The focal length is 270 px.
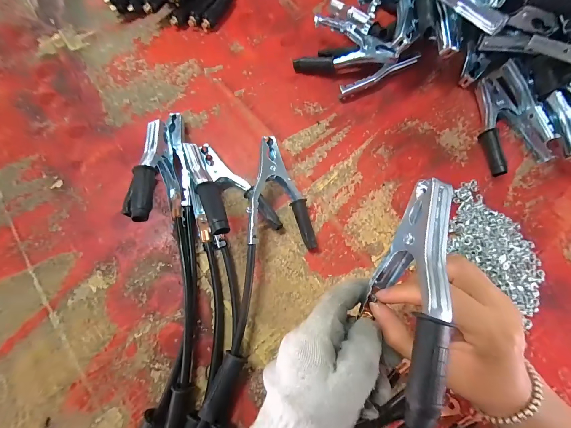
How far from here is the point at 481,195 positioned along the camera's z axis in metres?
0.338

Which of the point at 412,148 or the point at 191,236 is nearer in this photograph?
the point at 191,236

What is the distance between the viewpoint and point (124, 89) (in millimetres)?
414

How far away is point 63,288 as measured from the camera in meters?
0.323

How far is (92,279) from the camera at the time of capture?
0.322 meters

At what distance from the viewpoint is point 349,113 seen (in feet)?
1.268

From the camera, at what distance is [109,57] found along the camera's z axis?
17.08 inches

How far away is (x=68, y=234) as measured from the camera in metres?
0.344

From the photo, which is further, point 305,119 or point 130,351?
point 305,119

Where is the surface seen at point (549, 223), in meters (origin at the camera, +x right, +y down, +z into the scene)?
(0.328, 0.012, 0.330)

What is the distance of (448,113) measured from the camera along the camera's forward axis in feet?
1.258

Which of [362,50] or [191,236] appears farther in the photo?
[362,50]

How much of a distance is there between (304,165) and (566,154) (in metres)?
0.318

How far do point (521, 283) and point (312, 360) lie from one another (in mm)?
275

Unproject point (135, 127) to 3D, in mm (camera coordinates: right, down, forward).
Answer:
(-218, -127, 389)

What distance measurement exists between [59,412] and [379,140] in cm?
49.4

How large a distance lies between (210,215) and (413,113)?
1.058 ft

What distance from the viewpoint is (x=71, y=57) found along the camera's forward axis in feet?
1.434

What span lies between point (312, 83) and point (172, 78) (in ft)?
0.716

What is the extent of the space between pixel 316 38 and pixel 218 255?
0.378 metres

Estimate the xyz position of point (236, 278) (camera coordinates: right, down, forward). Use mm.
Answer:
(-58, 76, 316)
